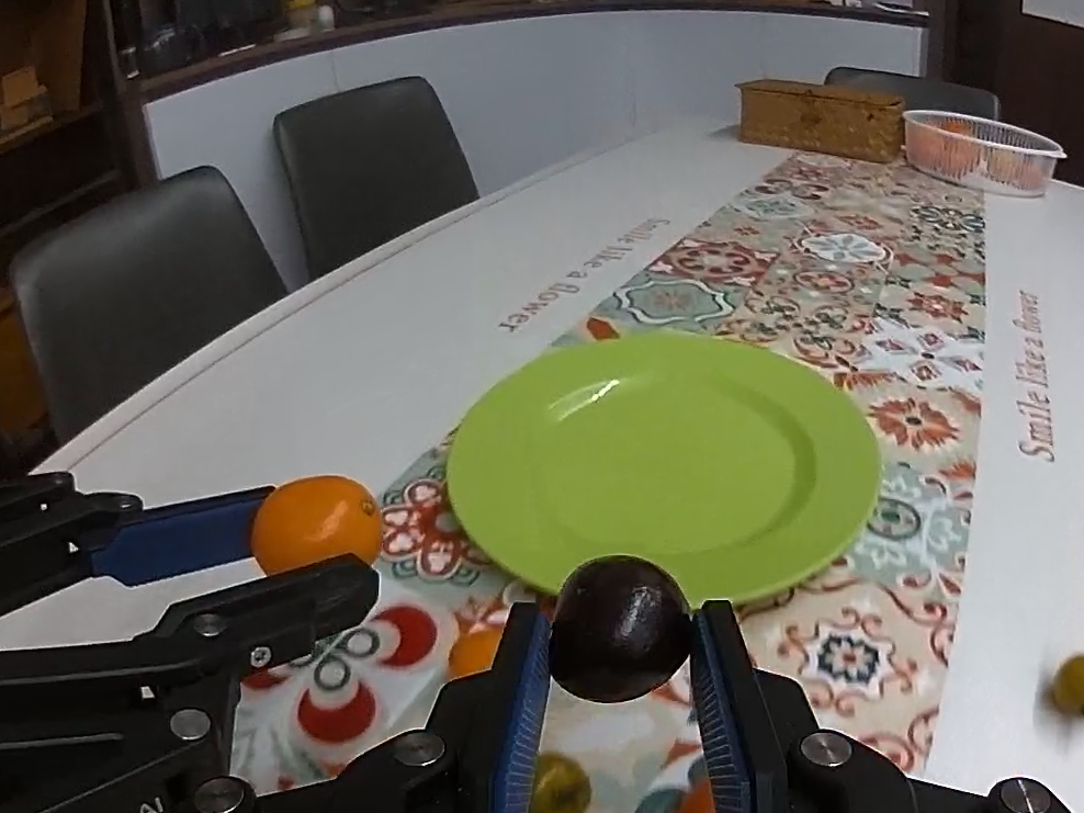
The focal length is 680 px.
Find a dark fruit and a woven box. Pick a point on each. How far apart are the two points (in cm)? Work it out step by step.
Dark fruit: pixel (624, 625), depth: about 11.4 cm
Woven box: pixel (789, 115), depth: about 94.5 cm
Offset in the image plane: about 59.4 cm
Depth offset = 94.5 - 11.4 = 83.1 cm
Distance = sqrt(offset in the image plane^2 + depth offset^2) = sqrt(59.4^2 + 83.1^2) = 102.1 cm
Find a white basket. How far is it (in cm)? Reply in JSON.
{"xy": [991, 156], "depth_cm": 78.0}
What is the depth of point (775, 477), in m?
0.34
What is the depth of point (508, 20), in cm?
136.3
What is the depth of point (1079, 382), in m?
0.41
